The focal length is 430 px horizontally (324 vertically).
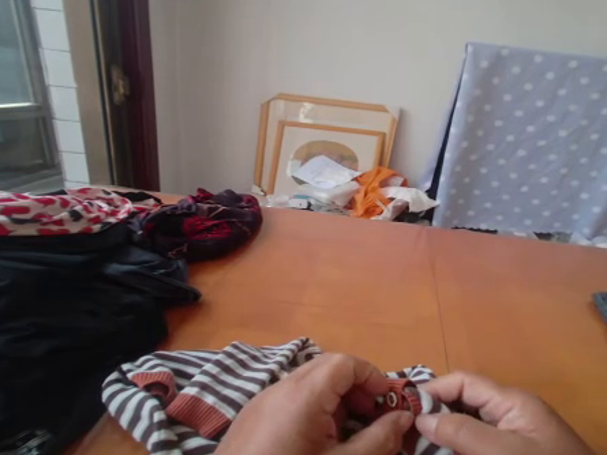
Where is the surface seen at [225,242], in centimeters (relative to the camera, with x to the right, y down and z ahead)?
(-11.4, 2.9, 70.5)

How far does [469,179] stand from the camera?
1.313m

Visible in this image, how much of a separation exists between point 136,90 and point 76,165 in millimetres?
410

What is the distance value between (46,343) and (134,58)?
1.251 m

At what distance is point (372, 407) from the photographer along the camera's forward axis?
30.4 cm

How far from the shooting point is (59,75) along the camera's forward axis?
4.704ft

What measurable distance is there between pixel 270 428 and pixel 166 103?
1.568 m

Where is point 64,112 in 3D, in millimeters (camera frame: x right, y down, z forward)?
(-743, -494, 1504)

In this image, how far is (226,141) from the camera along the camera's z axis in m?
1.624

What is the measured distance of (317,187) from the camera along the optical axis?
4.898 feet

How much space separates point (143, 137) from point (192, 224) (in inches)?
38.04

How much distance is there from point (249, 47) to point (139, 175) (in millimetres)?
683

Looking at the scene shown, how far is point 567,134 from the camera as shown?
3.948 ft

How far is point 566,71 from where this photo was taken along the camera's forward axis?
1100mm

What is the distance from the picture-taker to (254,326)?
0.507m

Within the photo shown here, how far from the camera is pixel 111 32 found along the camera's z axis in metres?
1.255

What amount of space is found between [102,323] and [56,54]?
4.451ft

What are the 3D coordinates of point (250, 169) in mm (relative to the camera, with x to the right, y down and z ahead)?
(-185, -295, 1679)
